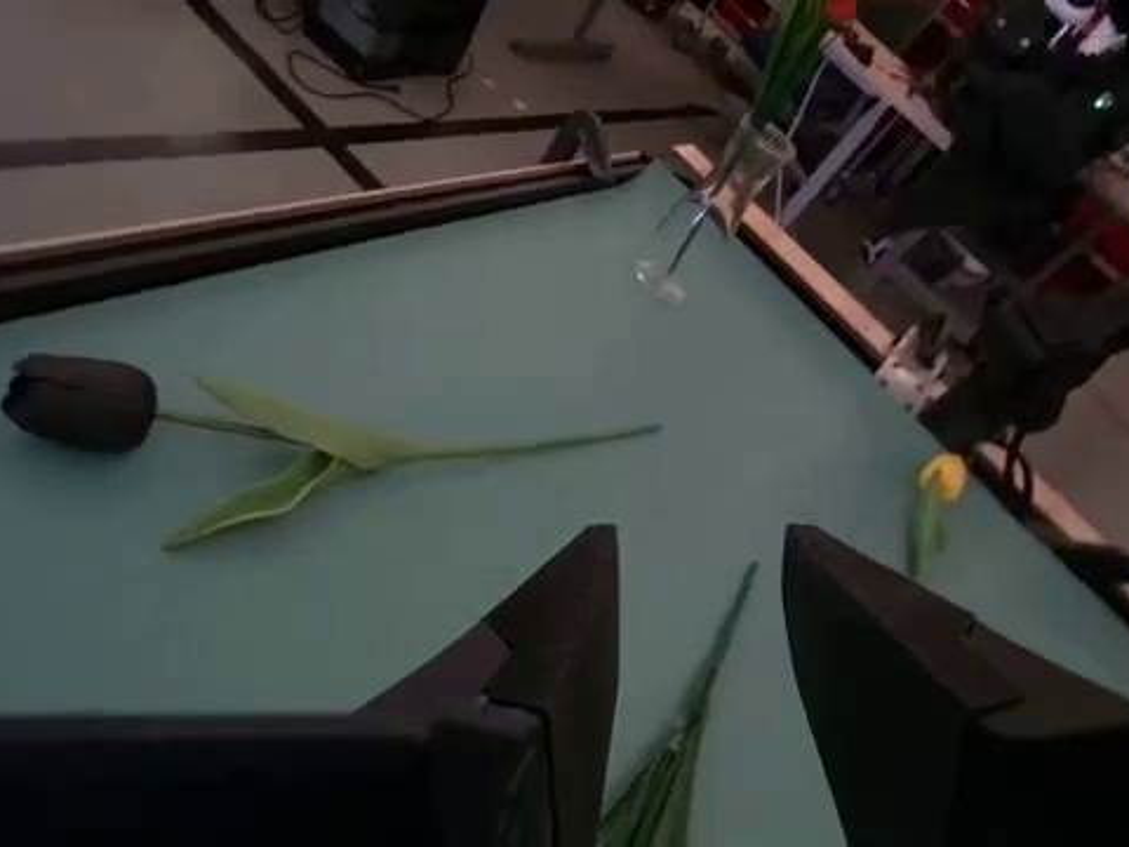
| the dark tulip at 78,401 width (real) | 3.2 centimetres. |
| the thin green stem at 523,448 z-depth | 41.7 centimetres. |
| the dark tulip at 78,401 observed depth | 27.3 centimetres. |
